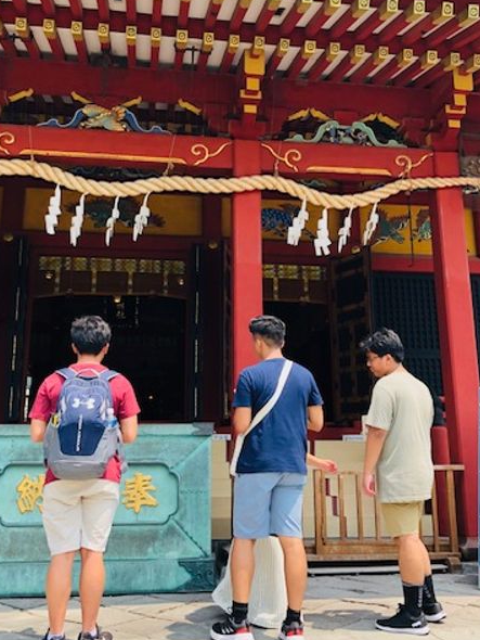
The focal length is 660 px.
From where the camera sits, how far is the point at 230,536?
18.0 feet

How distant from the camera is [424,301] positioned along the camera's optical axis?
27.6 ft

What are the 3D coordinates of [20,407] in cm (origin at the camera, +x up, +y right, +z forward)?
(-104, -264, 790)

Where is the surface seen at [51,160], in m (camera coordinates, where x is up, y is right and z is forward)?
(1.54, -1.81, 6.18)

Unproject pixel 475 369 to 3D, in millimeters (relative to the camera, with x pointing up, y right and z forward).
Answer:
(-453, 2186, 6197)

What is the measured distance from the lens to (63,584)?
312 centimetres

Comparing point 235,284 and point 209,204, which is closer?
point 235,284

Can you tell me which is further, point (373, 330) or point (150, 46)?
point (373, 330)

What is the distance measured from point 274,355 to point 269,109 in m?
3.42

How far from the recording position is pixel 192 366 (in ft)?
26.8

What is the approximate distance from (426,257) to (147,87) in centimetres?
434

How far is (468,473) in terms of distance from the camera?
5.92 metres

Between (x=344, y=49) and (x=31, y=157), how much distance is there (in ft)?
9.87

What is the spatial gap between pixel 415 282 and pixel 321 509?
397 centimetres

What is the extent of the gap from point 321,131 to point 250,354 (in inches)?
90.6

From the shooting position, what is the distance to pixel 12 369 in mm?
7861

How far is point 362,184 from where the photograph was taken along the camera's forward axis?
8460 mm

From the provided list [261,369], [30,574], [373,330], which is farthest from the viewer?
[373,330]

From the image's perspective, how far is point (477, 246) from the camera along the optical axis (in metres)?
8.75

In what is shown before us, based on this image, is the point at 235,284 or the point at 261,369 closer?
the point at 261,369

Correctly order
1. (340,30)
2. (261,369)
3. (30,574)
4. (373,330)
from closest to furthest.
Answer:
(261,369) < (30,574) < (340,30) < (373,330)

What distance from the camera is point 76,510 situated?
10.6ft

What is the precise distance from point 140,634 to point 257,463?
1090 mm
